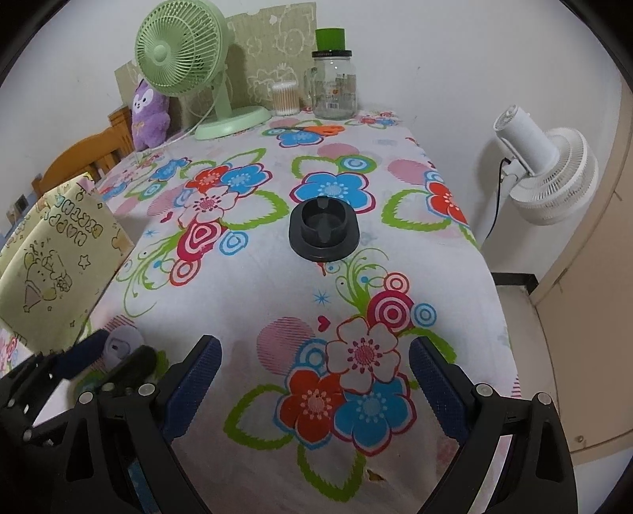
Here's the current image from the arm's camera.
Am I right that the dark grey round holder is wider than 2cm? yes
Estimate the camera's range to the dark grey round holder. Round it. 17cm
